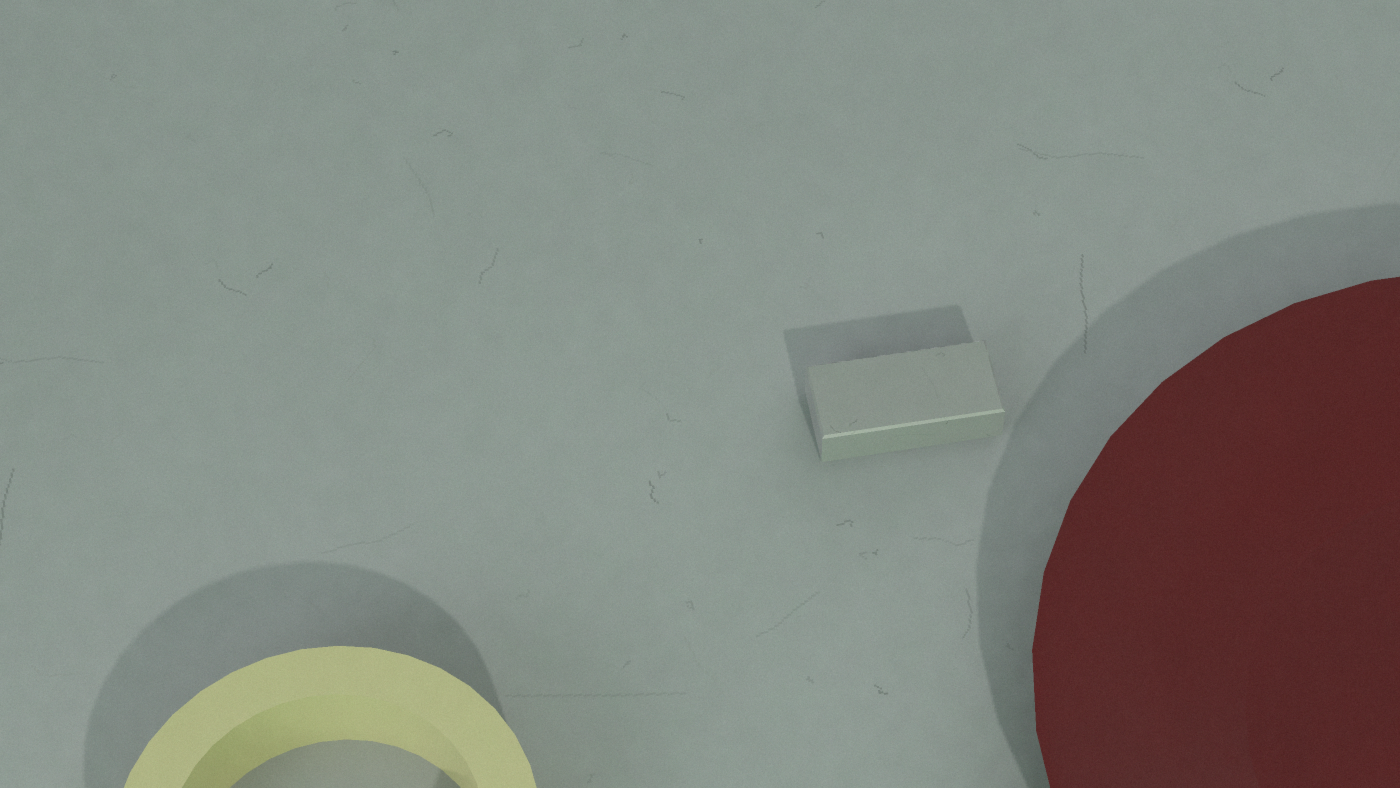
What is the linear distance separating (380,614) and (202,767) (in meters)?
0.07

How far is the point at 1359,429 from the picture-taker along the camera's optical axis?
0.77 metres

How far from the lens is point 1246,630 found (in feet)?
2.43

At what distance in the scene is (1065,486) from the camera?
77.1cm

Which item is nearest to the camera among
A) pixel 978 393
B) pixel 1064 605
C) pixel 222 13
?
pixel 1064 605

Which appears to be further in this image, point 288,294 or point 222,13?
point 222,13

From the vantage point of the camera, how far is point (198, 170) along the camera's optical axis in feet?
2.74

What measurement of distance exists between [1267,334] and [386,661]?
0.818 ft

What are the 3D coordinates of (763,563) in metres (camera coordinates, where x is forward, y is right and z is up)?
(0.759, 0.017, -0.045)

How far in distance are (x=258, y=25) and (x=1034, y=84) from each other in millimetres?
233

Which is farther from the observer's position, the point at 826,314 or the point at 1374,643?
the point at 826,314

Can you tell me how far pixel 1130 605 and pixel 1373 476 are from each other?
3.25 inches

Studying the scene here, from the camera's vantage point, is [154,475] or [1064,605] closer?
[1064,605]

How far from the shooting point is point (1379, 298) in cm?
77.6

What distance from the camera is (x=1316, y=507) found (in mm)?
759

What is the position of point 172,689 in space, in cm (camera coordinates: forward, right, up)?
(74.0, -13.5, -7.6)

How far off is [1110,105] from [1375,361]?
0.398ft

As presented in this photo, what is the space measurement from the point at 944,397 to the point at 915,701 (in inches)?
3.41

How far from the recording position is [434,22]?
2.844 ft

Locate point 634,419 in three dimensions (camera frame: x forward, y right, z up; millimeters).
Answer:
(785, -18, -7)

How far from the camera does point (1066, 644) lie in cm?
71.9

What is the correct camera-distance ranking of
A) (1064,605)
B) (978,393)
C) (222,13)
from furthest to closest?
(222,13) > (978,393) > (1064,605)

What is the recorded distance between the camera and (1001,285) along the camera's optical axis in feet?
2.65
